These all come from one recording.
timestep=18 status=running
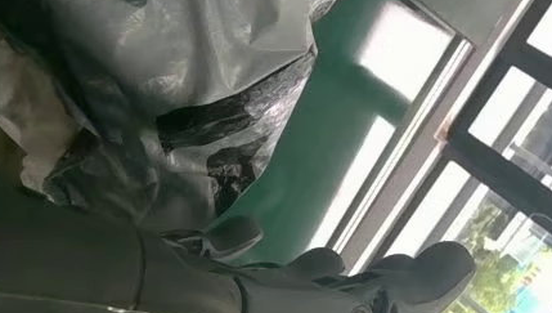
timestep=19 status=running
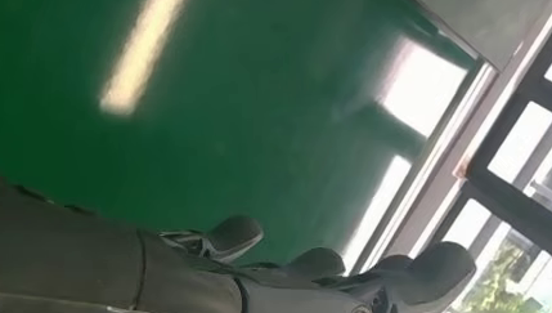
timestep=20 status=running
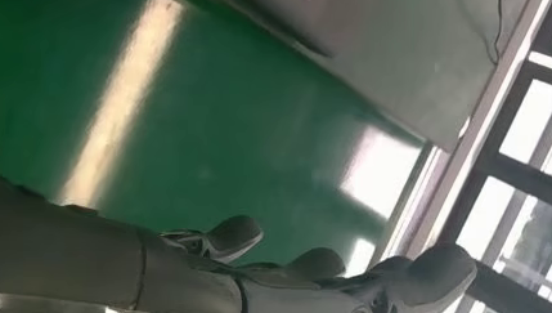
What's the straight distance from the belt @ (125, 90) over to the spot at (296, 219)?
Roughly 0.21 metres in a straight line.

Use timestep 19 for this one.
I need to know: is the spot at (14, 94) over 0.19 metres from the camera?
yes

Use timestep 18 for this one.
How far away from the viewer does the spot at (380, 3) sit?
Looks like 0.45 metres.

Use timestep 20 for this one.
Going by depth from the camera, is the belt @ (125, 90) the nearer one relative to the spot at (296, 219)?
yes

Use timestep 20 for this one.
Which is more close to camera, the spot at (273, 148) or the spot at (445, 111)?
The spot at (273, 148) is closer.

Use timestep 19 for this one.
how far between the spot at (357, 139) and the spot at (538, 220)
2.17 metres

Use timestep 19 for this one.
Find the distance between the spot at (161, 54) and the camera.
The depth is 0.31 metres.

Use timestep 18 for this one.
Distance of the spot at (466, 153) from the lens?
Around 2.54 metres.

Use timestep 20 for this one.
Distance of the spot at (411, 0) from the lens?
Maybe 0.45 metres.

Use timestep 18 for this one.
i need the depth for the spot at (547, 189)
About 2.36 metres from the camera.

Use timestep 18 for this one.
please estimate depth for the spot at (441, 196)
Its depth is about 2.58 metres.

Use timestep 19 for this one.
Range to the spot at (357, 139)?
Roughly 0.49 metres.

